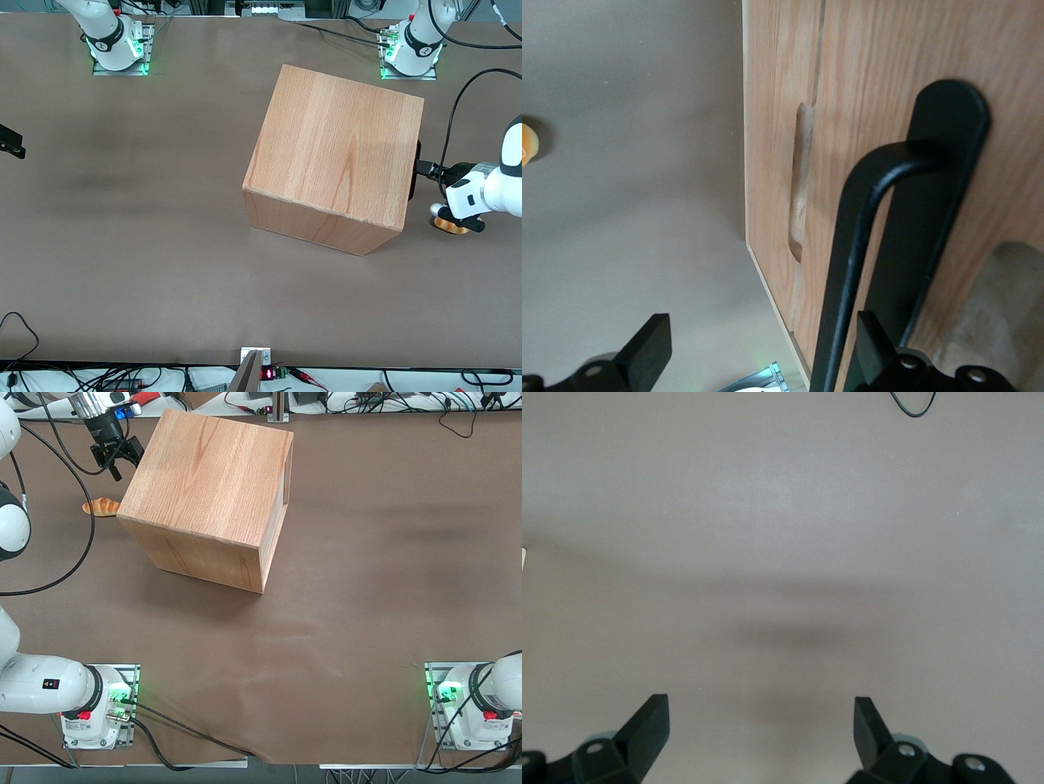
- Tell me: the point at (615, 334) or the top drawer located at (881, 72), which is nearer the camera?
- The top drawer located at (881, 72)
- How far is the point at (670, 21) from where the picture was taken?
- 27.9 cm
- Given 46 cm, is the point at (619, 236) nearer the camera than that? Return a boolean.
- True
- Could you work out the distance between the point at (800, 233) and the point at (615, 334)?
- 34.7 cm
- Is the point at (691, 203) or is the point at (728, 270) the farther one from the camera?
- The point at (728, 270)
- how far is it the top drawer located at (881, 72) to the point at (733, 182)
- 26.9 cm
